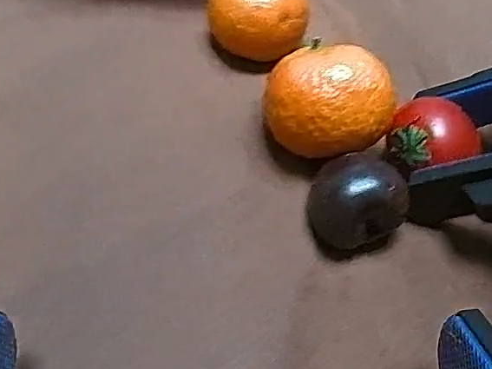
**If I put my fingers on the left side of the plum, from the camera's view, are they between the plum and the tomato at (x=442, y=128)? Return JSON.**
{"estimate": "no"}

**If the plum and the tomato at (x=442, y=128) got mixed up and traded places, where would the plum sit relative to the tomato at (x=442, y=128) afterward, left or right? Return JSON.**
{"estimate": "right"}

